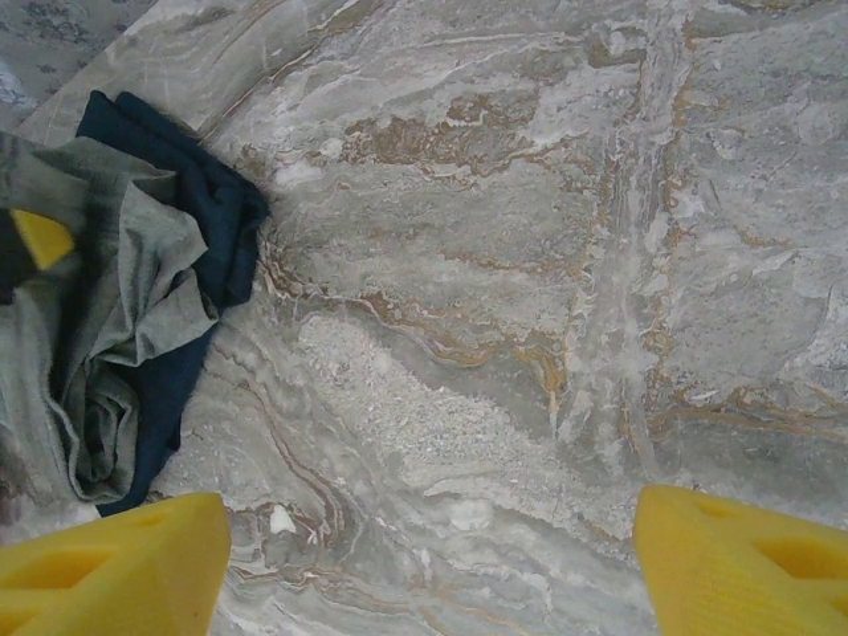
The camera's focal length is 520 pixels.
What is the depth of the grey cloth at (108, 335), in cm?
36.1
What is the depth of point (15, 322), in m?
0.31
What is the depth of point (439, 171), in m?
0.28
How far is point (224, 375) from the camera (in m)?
0.36
